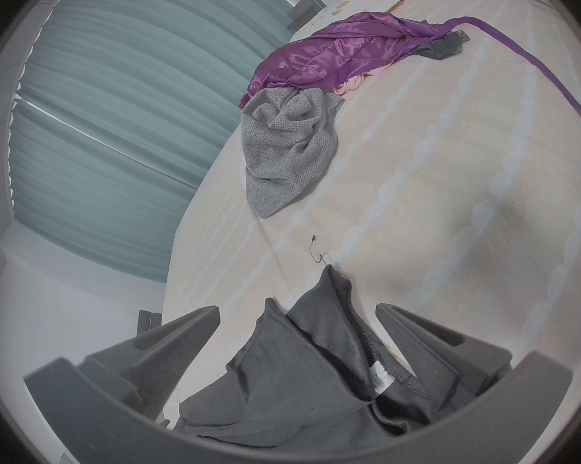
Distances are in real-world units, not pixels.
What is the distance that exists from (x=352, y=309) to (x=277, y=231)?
147mm

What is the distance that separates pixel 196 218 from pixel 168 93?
1.03 m

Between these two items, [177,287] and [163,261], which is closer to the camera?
[177,287]

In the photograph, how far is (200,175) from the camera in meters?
1.35

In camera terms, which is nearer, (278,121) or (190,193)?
(278,121)

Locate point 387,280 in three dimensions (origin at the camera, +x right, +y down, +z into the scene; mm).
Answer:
(76, 39, 121)

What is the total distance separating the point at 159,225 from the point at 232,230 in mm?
1711

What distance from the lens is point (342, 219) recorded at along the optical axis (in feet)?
0.56

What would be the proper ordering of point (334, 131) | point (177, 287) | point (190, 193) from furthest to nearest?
point (190, 193)
point (177, 287)
point (334, 131)

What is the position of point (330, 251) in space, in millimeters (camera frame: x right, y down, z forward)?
(40, 19, 169)

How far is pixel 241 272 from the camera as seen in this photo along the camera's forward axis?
280 mm

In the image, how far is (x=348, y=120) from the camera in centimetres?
21.3

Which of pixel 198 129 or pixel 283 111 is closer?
pixel 283 111

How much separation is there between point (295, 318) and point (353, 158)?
7.34 inches

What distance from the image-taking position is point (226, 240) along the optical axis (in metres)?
0.37

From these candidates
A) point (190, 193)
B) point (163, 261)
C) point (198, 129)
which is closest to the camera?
point (198, 129)

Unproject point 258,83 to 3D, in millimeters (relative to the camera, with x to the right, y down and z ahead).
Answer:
(-57, -261, 236)

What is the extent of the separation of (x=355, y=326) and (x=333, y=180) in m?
0.16

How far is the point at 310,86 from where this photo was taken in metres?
0.22

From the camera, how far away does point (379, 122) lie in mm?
169

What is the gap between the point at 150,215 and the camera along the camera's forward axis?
1419mm

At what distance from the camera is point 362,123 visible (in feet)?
0.63

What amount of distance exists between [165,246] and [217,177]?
1.58m
